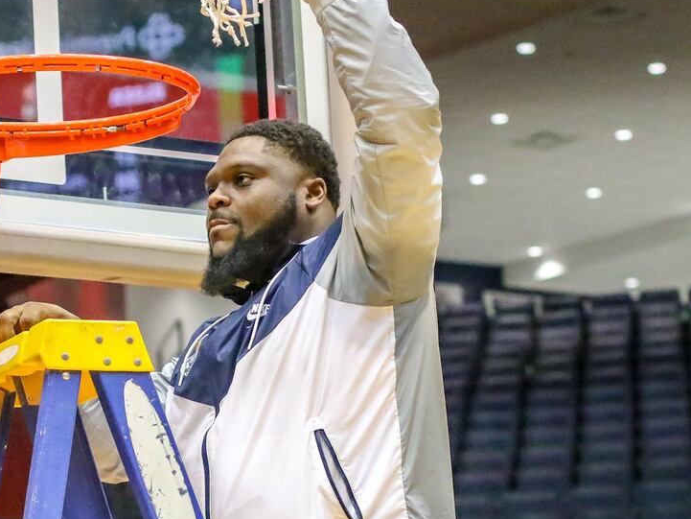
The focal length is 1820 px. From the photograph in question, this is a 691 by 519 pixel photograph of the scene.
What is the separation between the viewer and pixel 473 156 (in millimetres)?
19062

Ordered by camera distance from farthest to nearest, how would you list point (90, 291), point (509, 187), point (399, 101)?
point (509, 187), point (90, 291), point (399, 101)

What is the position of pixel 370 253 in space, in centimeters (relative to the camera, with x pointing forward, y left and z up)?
(240, -3, 1)

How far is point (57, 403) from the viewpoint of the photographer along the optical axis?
2.31 meters

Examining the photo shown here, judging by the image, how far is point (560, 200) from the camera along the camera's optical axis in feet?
70.1

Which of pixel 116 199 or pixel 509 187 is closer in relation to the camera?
pixel 116 199

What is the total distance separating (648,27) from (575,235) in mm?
7897

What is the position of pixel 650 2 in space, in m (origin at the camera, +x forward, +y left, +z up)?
(14.87, -2.44, 2.06)

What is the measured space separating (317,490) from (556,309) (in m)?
15.5

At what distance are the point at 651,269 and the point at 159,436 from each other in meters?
22.7

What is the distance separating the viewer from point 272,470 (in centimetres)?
242

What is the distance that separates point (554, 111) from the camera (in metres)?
17.7

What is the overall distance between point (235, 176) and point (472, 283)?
2188cm

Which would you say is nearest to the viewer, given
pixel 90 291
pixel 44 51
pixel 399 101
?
pixel 399 101

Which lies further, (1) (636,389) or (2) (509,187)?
(2) (509,187)

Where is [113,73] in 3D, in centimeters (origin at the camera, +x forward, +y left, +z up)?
(338, 43, 35)

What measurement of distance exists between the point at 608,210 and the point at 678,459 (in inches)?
332

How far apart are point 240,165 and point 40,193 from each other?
89cm

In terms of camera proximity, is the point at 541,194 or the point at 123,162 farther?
the point at 541,194

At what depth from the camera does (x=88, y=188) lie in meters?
3.54

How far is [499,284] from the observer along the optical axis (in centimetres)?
2483

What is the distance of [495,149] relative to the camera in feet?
61.8

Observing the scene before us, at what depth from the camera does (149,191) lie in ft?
11.9
